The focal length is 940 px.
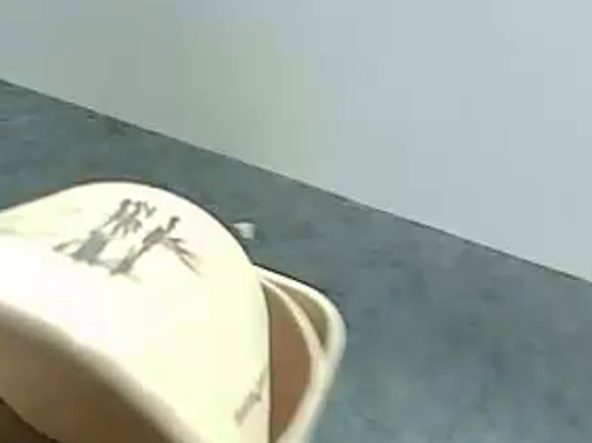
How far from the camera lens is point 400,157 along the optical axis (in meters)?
0.501

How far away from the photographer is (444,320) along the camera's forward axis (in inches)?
18.57

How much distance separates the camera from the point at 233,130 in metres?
0.524

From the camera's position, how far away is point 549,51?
0.431 metres

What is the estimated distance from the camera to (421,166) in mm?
501

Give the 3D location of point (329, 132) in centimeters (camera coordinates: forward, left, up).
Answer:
(50.5, -1.8, 4.7)

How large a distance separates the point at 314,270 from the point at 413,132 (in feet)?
0.287

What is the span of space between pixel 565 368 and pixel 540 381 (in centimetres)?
1.7

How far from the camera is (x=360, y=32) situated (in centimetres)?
45.6

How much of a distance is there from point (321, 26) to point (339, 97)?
4.1cm

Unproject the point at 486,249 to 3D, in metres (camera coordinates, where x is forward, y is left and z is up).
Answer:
(0.508, -0.103, -0.015)

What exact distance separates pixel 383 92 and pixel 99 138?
0.531ft

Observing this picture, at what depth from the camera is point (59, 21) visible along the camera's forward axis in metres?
0.510

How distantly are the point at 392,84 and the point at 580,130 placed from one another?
9.4 cm

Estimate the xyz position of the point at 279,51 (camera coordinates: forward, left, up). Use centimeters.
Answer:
(47.9, 0.8, 8.5)

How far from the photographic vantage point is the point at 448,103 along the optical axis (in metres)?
0.469

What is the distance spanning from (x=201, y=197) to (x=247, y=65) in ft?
0.241

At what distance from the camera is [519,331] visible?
473mm
